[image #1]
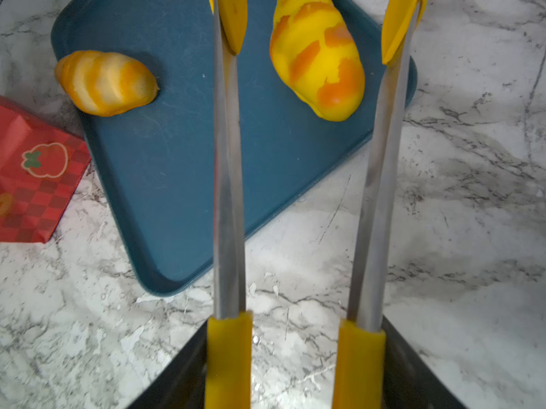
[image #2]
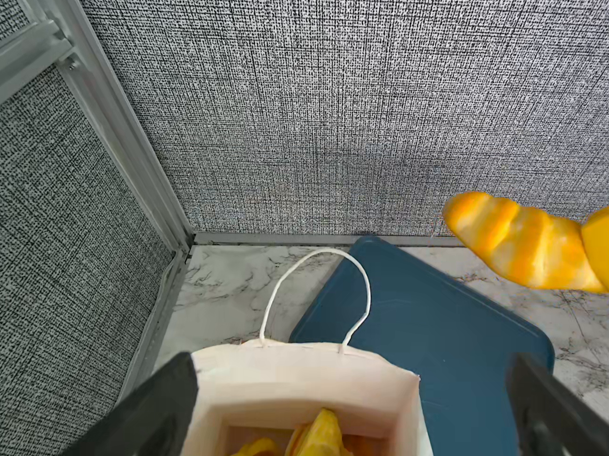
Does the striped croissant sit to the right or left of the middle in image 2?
right
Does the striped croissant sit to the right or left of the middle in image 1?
left
